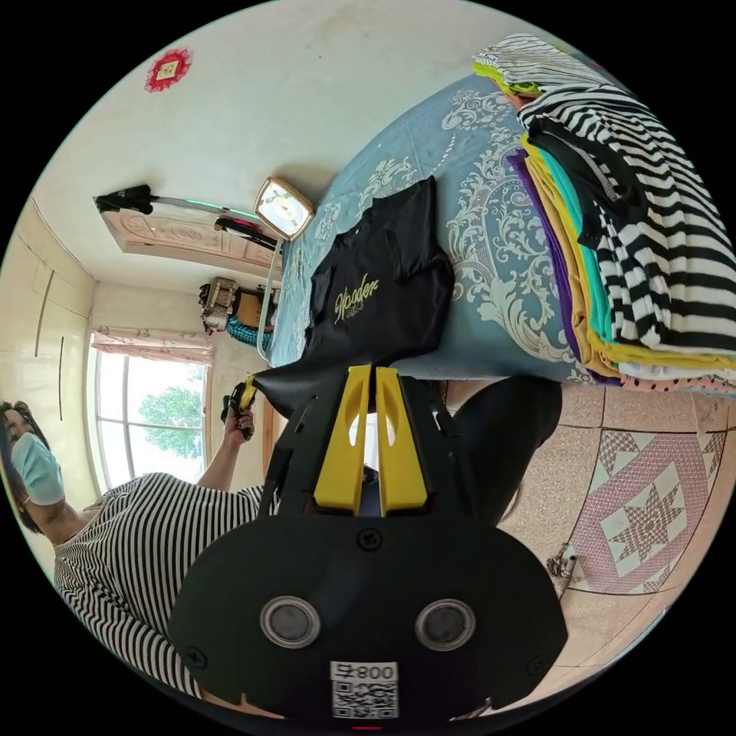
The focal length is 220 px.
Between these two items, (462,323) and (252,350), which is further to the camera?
(252,350)

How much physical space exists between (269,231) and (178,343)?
2872mm

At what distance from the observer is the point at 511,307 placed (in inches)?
12.13

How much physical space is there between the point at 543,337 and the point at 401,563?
0.360 metres

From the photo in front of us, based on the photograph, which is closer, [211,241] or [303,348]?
[303,348]

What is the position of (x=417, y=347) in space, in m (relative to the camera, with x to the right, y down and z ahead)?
(0.101, -0.063, 0.467)

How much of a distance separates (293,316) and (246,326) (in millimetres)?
2423

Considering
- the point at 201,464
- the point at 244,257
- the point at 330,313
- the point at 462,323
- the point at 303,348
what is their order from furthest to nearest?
the point at 201,464 → the point at 244,257 → the point at 303,348 → the point at 330,313 → the point at 462,323

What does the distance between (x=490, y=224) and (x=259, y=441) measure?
4694mm

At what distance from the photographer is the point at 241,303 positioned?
9.486 ft

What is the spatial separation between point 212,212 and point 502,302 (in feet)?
7.395

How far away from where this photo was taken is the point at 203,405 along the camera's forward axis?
332.3cm

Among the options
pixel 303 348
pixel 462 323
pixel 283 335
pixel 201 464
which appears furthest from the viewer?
pixel 201 464

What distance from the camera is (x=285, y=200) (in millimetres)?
1180

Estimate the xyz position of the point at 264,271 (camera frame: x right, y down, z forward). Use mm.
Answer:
(-1538, -1488, 2659)

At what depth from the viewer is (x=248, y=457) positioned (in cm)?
380.8

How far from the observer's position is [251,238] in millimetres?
1589

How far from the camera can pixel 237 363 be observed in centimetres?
362.6

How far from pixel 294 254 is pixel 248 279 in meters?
1.807

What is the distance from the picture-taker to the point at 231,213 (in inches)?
51.64

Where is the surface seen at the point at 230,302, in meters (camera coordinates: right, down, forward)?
(-2.064, -1.072, 2.655)

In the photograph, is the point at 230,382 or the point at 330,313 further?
the point at 230,382

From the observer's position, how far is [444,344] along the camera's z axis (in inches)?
17.00
